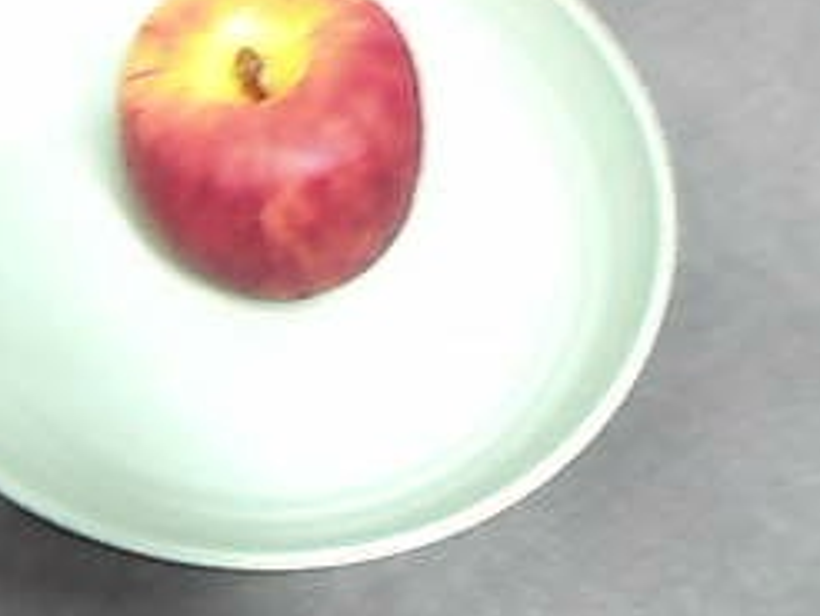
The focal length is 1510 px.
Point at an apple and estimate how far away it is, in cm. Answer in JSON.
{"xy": [271, 98], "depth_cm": 33.2}
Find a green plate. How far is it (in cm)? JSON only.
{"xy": [175, 417], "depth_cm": 35.3}
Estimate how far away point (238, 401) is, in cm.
35.6
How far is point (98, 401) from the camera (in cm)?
35.3
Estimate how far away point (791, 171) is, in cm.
40.8
